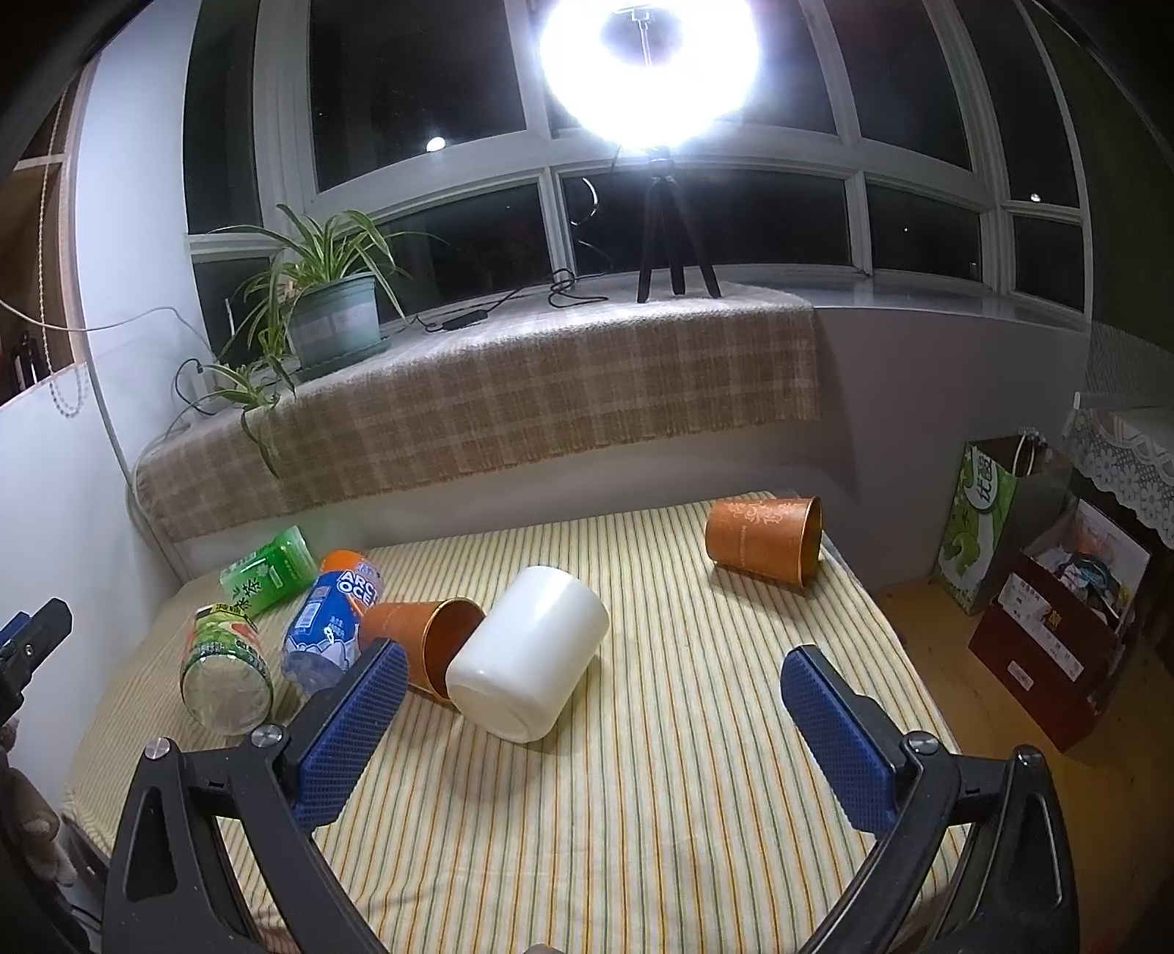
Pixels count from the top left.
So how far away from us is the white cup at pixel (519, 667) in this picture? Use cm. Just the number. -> 23.4
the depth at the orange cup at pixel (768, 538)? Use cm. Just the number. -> 31.9
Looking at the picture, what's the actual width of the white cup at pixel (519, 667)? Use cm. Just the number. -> 6.9
